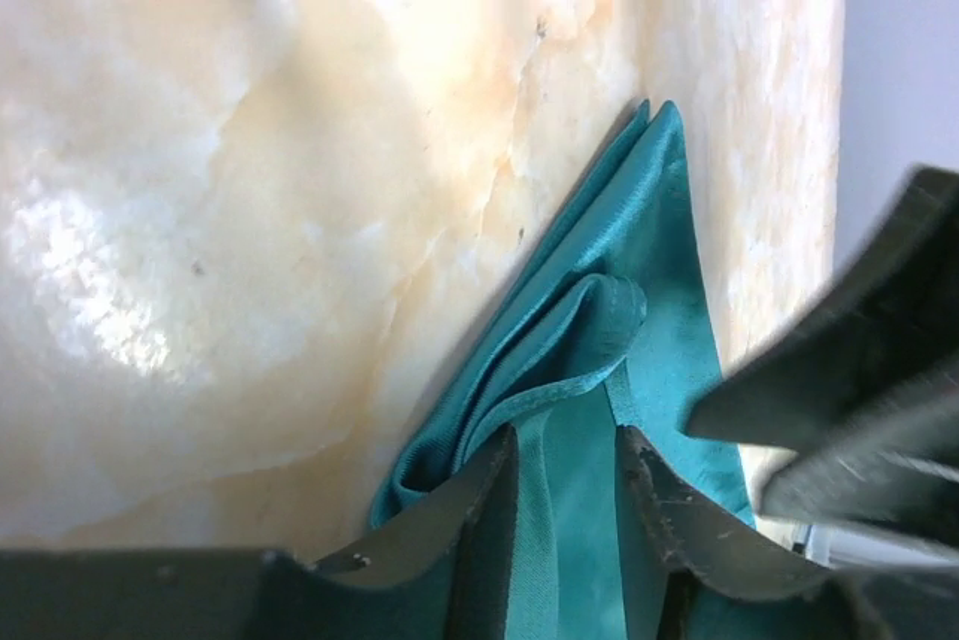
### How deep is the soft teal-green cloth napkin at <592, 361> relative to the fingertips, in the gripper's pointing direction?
Roughly 2.6 centimetres.

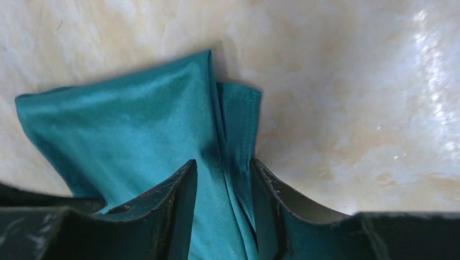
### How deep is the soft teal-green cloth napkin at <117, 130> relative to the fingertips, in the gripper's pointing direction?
Roughly 4.7 centimetres.

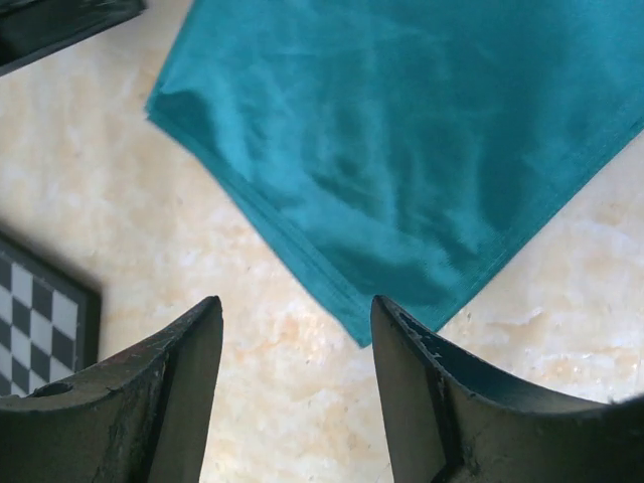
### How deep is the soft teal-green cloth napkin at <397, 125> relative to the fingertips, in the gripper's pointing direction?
Roughly 11.6 centimetres.

